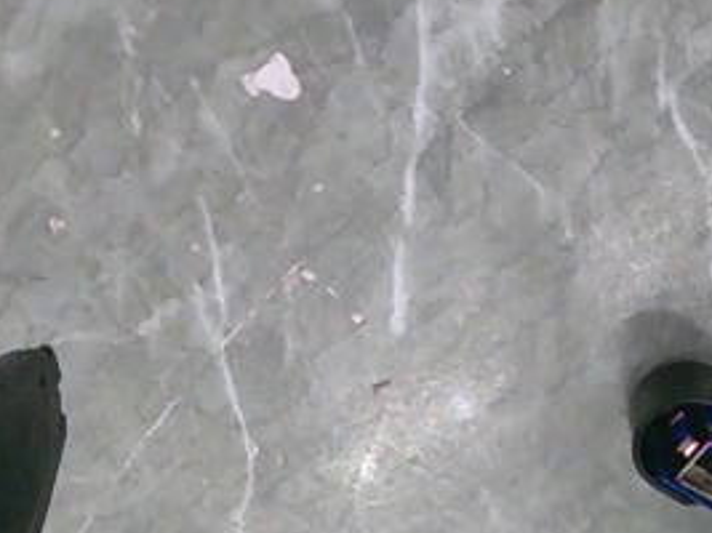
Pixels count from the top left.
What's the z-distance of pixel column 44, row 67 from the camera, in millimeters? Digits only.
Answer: 263
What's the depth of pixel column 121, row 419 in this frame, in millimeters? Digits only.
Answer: 298
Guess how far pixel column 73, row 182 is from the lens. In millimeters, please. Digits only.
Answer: 274
